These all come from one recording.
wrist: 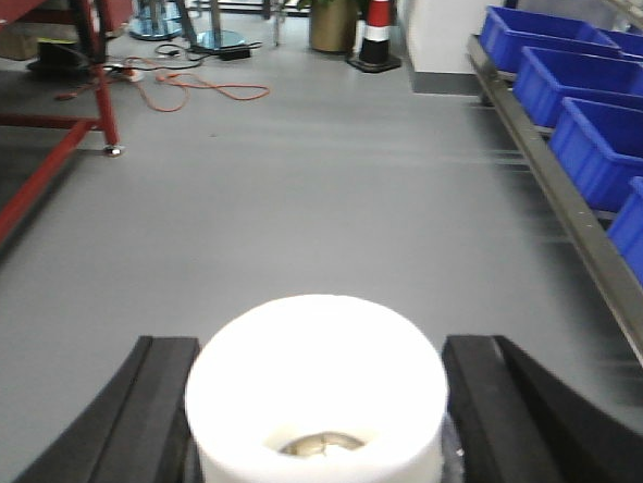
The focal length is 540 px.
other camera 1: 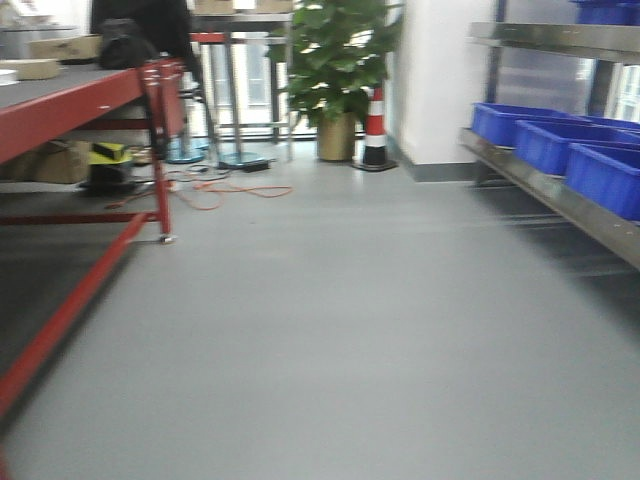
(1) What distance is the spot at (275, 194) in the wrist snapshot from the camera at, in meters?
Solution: 2.06 m
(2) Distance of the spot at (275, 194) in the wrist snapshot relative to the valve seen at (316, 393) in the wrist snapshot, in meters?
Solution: 1.96 m
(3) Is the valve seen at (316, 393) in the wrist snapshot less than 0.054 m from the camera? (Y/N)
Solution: N
